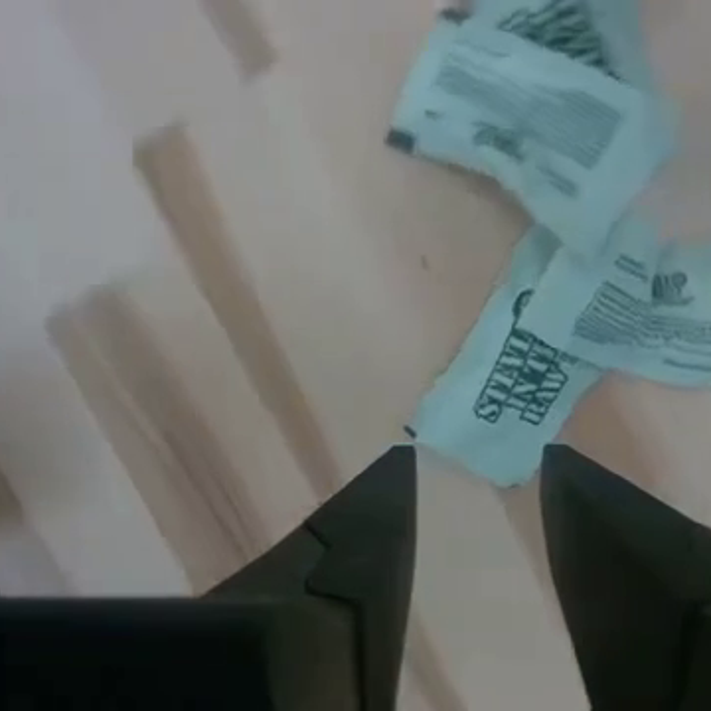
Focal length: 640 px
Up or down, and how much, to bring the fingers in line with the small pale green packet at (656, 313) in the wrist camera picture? Up 1.2 cm.
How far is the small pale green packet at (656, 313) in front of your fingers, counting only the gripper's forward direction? 5.1 cm.
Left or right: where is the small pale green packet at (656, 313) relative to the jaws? Right.
